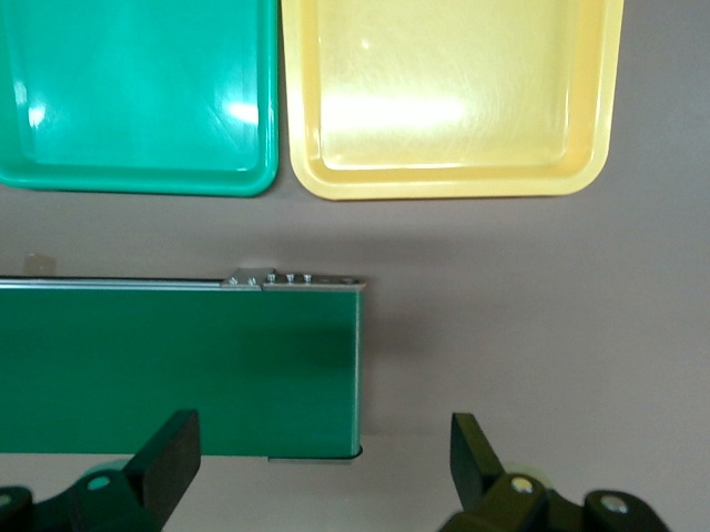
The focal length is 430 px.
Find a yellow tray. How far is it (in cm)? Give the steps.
Pixel: (423, 99)
Endpoints: (288, 99), (612, 99)
Apparent span = 612 - 288 = 324 px
Real span ≈ 26.4 cm
Distance from the camera = focal length × real span / apparent span = 430 × 26.4 / 324 = 35.0 cm
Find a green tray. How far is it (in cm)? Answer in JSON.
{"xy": [129, 94], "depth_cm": 37.1}
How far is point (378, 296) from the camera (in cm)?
41.0
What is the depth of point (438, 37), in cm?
36.0
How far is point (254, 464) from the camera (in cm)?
45.1
